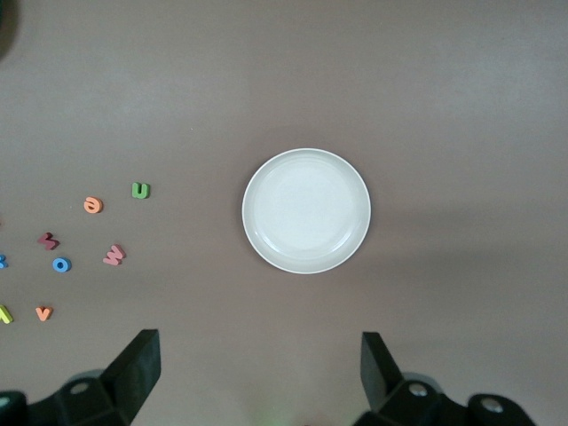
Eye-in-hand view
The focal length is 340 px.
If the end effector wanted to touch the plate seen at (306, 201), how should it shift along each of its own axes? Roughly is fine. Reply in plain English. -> To get to the plate: 2 inches to the right, 1 inch up and 15 inches forward.
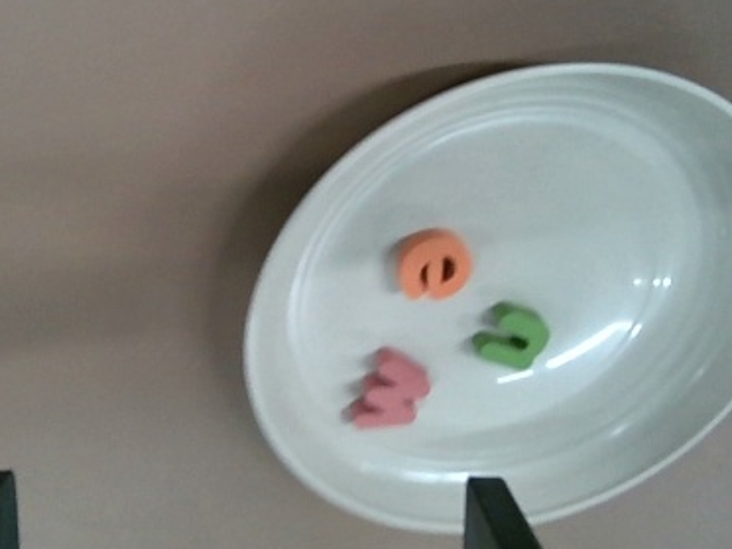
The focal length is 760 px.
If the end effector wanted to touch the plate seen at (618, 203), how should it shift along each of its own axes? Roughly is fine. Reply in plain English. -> To get to the plate: 5 inches to the right, 2 inches up and 4 inches forward.
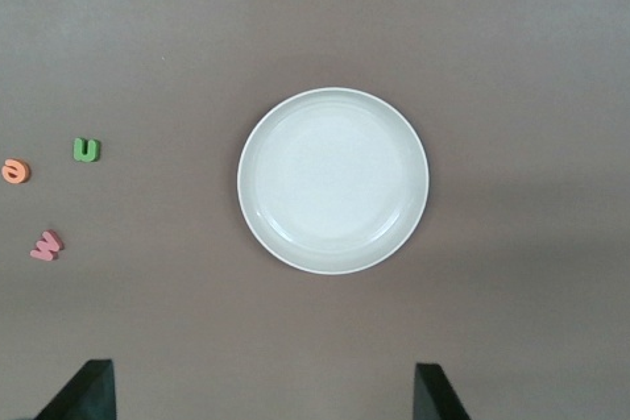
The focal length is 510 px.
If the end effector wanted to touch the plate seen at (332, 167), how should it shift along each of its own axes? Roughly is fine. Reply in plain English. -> To get to the plate: 2 inches to the right, 1 inch up and 15 inches forward.
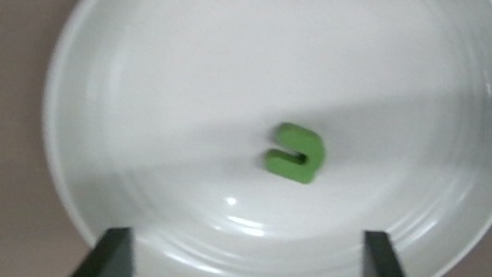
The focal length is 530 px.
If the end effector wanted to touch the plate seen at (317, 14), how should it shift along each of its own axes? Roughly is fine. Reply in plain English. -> To get to the plate: 1 inch to the right, 3 inches up and 3 inches forward.
